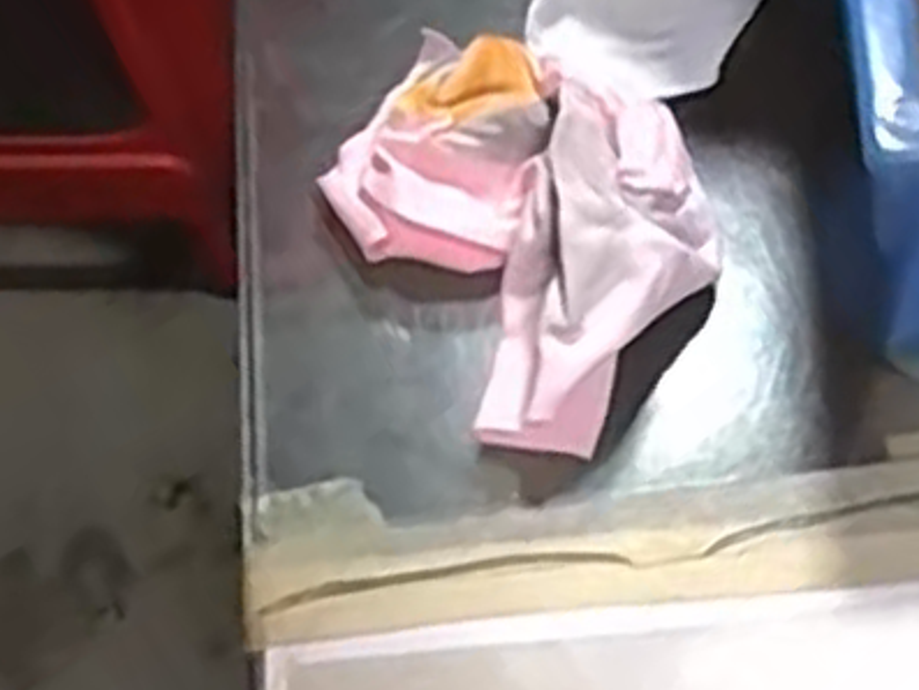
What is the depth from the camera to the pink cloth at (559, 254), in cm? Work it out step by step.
Edges: (407, 73), (712, 289)
Actual size parallel to the image plane ≈ 8.6 cm
Size in pixels = √((712 − 407)² + (289 − 73)²) = 374 px
Focal length ≈ 1490 px
Distance = focal length × actual size ÷ size in pixels = 1490 × 8.6 ÷ 374 = 34.3 cm
